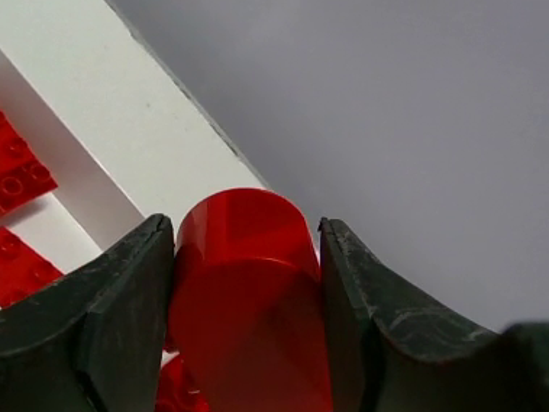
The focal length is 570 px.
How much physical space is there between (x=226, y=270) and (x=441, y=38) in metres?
0.315

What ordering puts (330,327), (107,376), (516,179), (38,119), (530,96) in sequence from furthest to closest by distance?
(516,179), (530,96), (38,119), (330,327), (107,376)

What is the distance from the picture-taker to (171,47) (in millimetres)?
451

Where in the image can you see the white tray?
[32, 81]

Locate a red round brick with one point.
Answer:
(249,248)

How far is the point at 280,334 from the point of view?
0.131 metres

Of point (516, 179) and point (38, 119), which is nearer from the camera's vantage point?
point (38, 119)

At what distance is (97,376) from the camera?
8.1cm

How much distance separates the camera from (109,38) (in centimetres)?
36.9

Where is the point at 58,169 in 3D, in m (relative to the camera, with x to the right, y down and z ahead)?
(-0.101, -0.017, 0.264)

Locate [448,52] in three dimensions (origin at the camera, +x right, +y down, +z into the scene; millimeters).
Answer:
(119, -105, 385)

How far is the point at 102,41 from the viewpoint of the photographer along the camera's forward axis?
0.363 meters

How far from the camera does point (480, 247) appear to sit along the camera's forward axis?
1.431ft

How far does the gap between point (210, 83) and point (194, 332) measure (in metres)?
0.347

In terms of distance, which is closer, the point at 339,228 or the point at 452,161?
the point at 339,228

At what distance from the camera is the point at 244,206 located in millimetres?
142

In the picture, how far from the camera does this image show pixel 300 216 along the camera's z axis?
145mm

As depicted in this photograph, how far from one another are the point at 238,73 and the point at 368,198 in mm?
141

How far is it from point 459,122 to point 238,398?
31.6 centimetres
